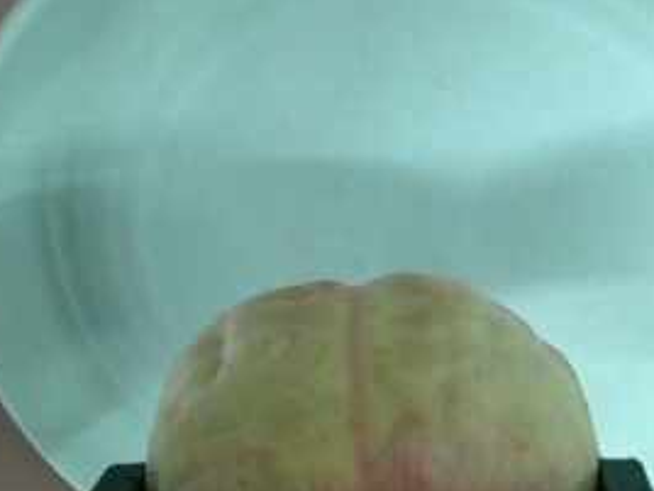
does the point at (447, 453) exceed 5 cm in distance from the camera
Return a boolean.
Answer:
True
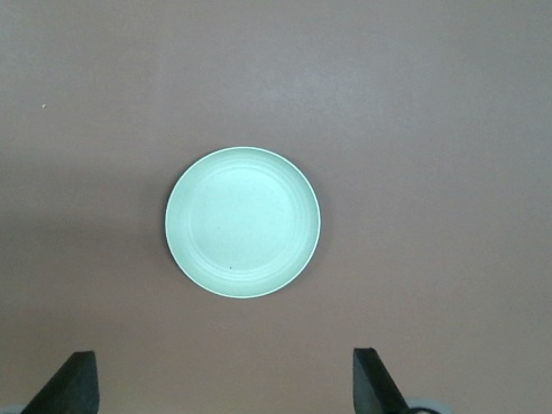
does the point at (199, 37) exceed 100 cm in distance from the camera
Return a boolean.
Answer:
False
